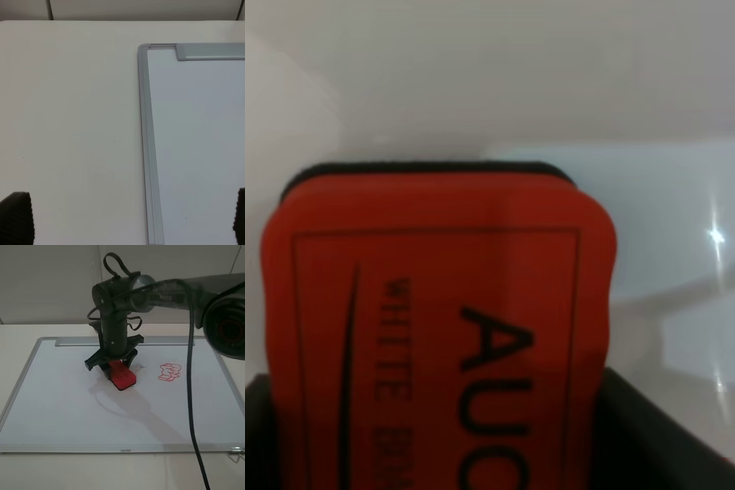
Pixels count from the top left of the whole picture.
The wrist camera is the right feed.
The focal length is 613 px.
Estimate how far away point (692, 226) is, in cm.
12.3
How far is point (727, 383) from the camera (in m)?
0.136
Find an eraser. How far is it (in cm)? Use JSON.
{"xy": [435, 327], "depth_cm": 9.0}
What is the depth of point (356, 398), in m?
0.092
